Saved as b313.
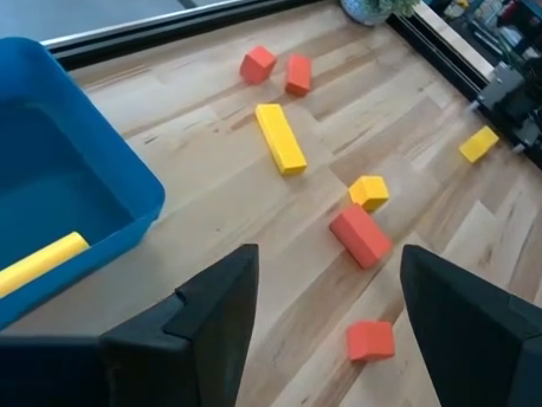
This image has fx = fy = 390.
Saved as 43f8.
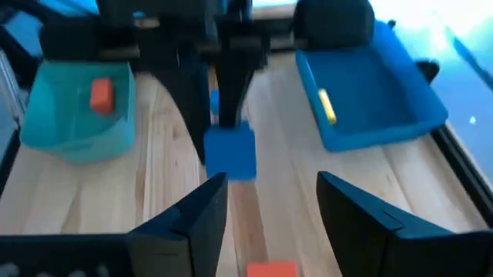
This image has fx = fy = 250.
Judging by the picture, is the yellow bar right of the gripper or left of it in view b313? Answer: left
